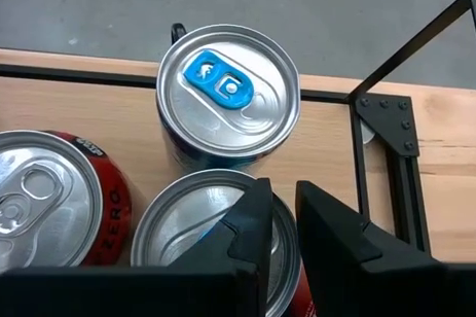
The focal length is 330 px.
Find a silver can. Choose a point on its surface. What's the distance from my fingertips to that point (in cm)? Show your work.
Where the fingertips would meet: pixel (290, 197), depth ≈ 10.9 cm
Silver can: pixel (229, 98), depth ≈ 11.4 cm
Ahead = object depth − fingertip depth = 11.4 − 10.9 = 0.5 cm
Right of the fingertips ≈ -2.0 cm
Down from the fingertips ≈ -3.3 cm
Straight-line distance = √(ahead² + right² + down²) = √(0.5² + (-2.0)² + (-3.3)²) = 3.9 cm
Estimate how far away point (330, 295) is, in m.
0.073
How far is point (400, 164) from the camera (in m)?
0.301
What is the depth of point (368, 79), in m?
0.249
